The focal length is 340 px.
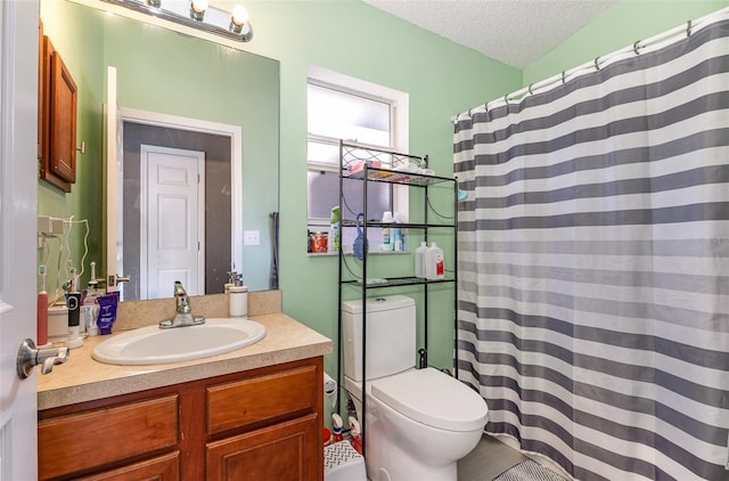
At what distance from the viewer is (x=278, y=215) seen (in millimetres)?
1603

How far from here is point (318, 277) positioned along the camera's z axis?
1.72m

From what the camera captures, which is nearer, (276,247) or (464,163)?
(276,247)

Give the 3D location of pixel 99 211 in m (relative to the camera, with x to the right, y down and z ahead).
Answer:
(-1.00, -0.11, 1.26)

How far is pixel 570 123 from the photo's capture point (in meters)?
1.58

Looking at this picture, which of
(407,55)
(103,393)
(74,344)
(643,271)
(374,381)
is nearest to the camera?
(103,393)

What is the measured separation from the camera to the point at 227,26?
142 cm

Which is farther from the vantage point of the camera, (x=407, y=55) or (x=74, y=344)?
(x=407, y=55)

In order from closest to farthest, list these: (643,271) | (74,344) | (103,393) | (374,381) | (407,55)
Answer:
1. (103,393)
2. (74,344)
3. (643,271)
4. (374,381)
5. (407,55)

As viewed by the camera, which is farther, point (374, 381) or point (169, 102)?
point (374, 381)

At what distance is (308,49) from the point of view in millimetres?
1681

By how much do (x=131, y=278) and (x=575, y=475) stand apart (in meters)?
2.11

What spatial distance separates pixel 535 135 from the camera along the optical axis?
1.73 meters

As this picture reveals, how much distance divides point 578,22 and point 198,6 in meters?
2.14

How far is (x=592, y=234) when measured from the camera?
1.50 meters

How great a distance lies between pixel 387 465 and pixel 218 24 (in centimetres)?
207

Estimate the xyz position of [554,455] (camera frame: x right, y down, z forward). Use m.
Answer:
(0.94, 1.07, 1.67)

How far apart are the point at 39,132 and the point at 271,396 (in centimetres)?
103

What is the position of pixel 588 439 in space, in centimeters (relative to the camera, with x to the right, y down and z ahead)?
(100, 89, 150)

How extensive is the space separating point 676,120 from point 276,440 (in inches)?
72.0

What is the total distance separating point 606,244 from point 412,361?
3.58 ft

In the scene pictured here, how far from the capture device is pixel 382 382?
1.63 m

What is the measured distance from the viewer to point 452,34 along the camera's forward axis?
7.00 feet
